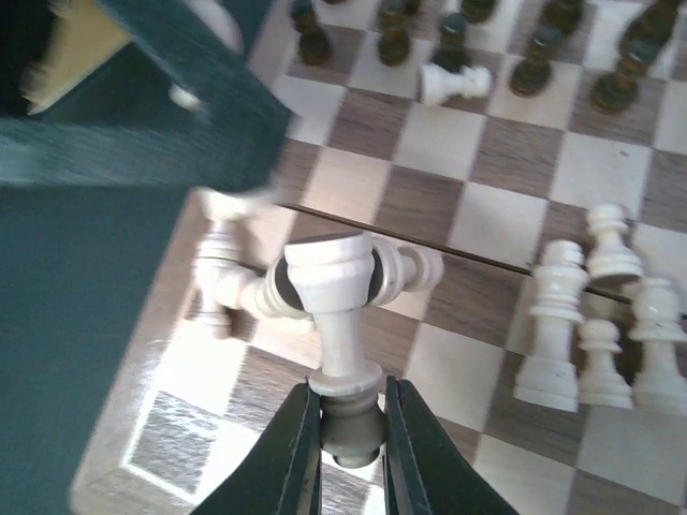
In this image, the depth of the dark chessmen at pixel (531, 67) is roughly six inches.
The difference in camera distance, the spot at (376, 60) minus the spot at (647, 490), is two inches.
From the viewpoint of this photo, the spot at (292, 46) is eight inches away.
The camera sees the spot at (527, 466) at a depth of five inches.
The spot at (173, 390) appears at a camera distance of seven inches.
Of the spot at (267, 90) and the spot at (664, 296), the one farther from the camera is the spot at (664, 296).
